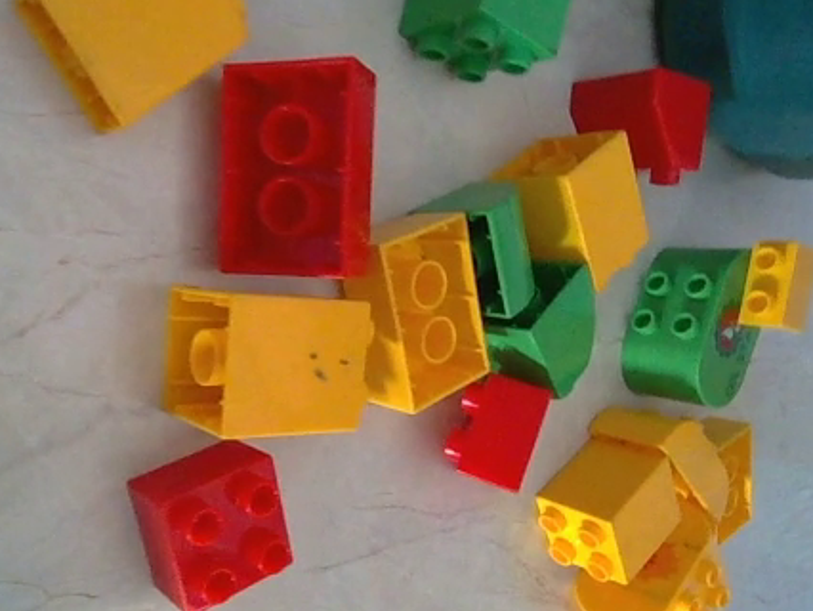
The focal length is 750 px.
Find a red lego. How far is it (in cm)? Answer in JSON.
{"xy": [298, 117], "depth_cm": 17.0}
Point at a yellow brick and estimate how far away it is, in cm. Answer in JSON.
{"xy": [138, 16], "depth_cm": 15.2}
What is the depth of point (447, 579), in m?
0.260
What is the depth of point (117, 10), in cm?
15.0
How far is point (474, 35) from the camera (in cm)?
19.2
